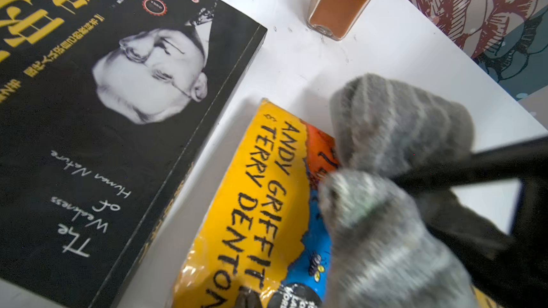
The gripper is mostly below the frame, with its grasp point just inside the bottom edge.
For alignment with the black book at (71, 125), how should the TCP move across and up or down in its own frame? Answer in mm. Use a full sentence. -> The sideways and vertical offset from the gripper's axis to the black book at (71, 125) is 85 mm left and 63 mm up.
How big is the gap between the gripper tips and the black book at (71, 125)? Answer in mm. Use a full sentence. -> The black book at (71, 125) sits 114 mm from the gripper's fingertips.
